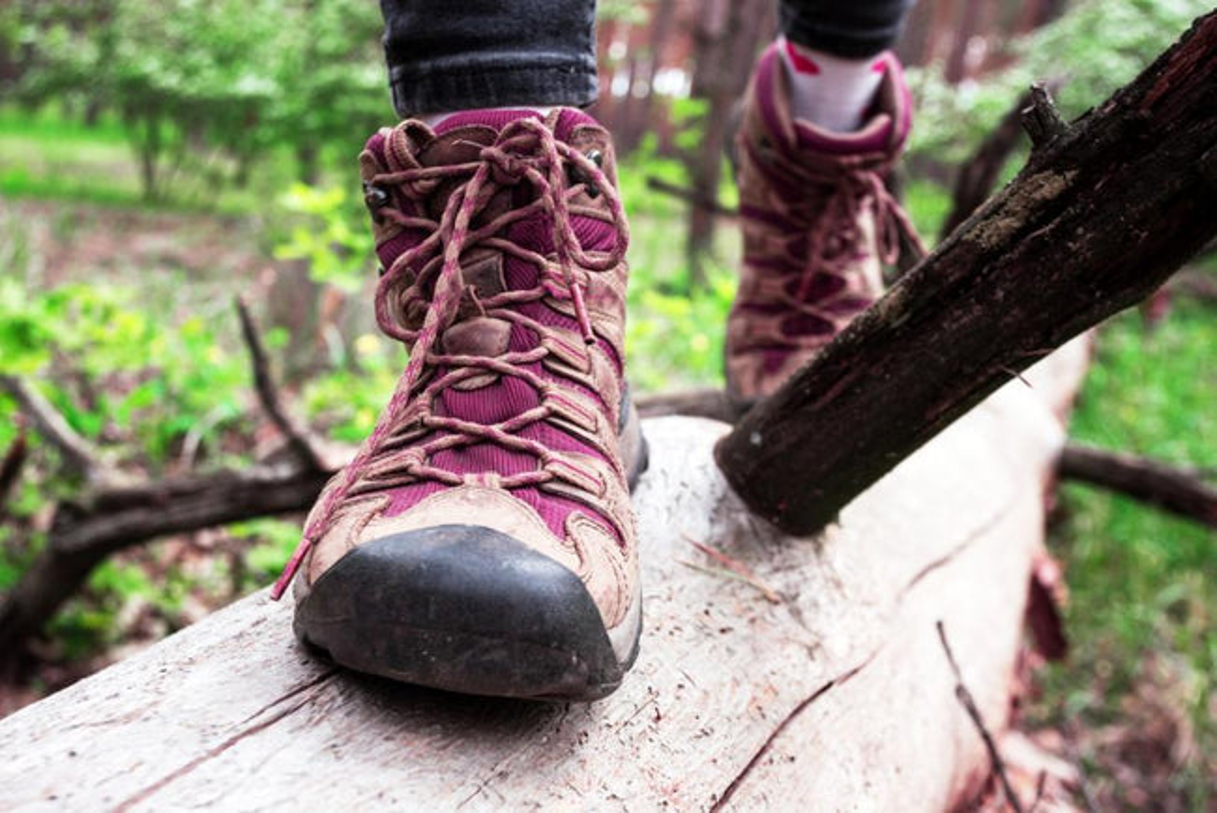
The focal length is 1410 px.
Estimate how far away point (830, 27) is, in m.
0.65
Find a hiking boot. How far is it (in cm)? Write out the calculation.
Pixel: (489, 424)
Endpoints: (472, 688), (512, 115)
Apparent size = sqrt((512 - 472)^2 + (688 - 115)^2) = 574 px
Physical size ≈ 18.9 cm
Distance from the camera = focal length * physical size / apparent size = 1410 * 18.9 / 574 = 46.4 cm
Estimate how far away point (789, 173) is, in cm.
65.3
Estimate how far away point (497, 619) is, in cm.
40.4
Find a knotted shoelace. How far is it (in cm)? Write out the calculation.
Pixel: (448, 295)
Endpoints: (276, 598), (545, 126)
Apparent size = sqrt((545 - 276)^2 + (598 - 126)^2) = 543 px
Physical size ≈ 18.2 cm
Distance from the camera = focal length * physical size / apparent size = 1410 * 18.2 / 543 = 47.3 cm
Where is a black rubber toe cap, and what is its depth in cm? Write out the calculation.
Pixel: (461, 615)
Endpoints: (311, 592), (611, 645)
Apparent size = sqrt((611 - 311)^2 + (645 - 592)^2) = 305 px
Physical size ≈ 8.8 cm
Distance from the camera = focal length * physical size / apparent size = 1410 * 8.8 / 305 = 40.7 cm
